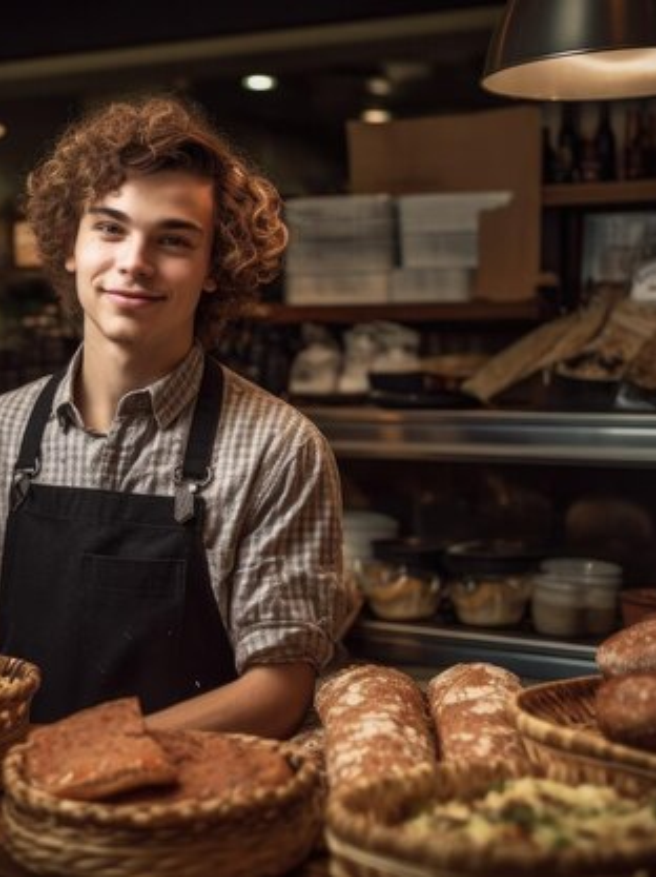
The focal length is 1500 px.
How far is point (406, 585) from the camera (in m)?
4.320
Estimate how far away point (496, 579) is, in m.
4.203
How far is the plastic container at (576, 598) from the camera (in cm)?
407.8
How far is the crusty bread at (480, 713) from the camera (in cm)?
204.7
